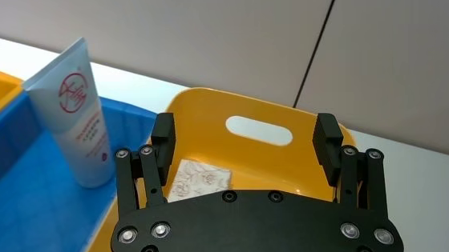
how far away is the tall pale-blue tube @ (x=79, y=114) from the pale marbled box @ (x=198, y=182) 155 mm
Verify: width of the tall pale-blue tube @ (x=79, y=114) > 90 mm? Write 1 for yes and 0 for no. 0
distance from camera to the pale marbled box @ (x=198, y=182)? 376 mm
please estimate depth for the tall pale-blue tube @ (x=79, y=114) 303 mm
